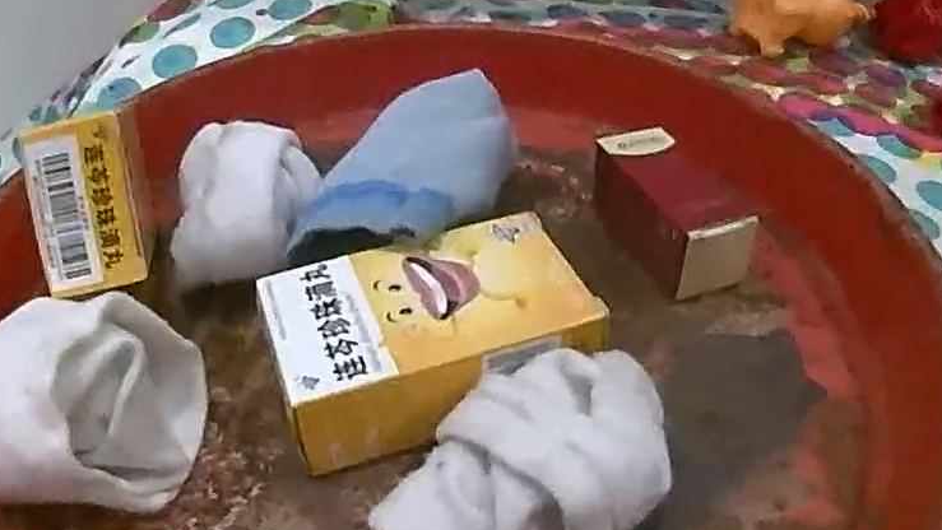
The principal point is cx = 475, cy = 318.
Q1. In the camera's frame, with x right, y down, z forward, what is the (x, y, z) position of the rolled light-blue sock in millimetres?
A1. (-15, -55, 239)

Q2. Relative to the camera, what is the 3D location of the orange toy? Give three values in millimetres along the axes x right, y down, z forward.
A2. (184, -185, 373)

